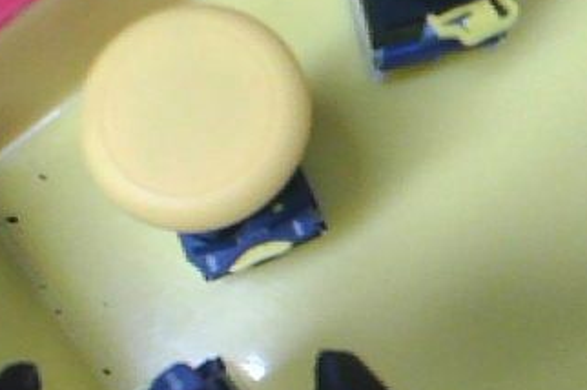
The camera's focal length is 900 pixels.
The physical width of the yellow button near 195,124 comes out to 37 millimetres.
